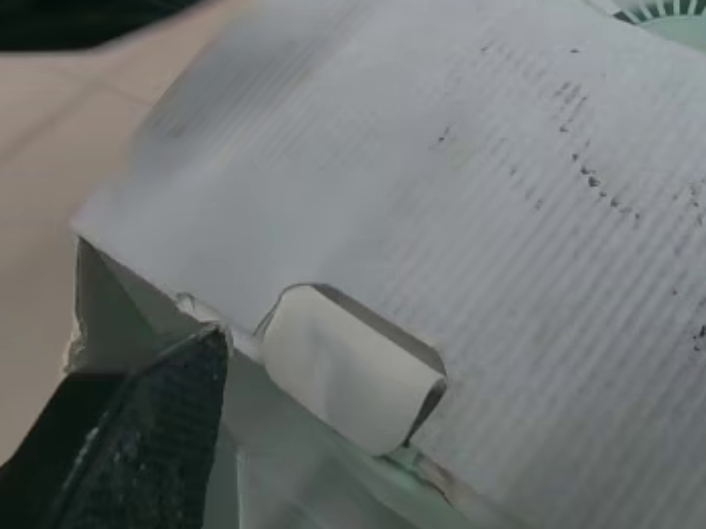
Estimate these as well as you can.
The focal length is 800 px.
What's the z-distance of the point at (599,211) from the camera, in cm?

12.0 cm

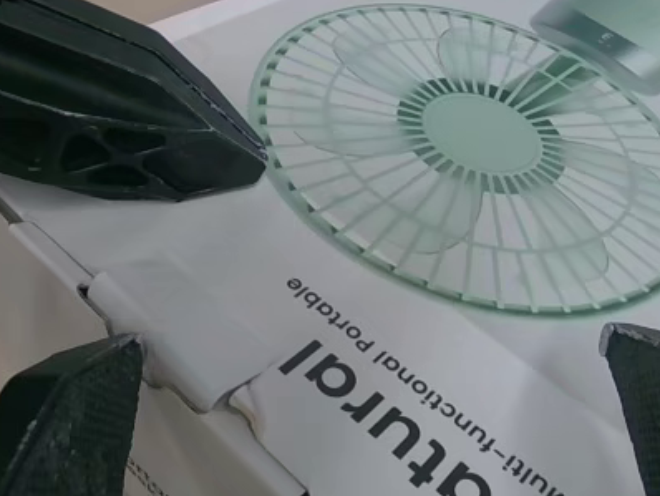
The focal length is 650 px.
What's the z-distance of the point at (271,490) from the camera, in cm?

9.9 cm

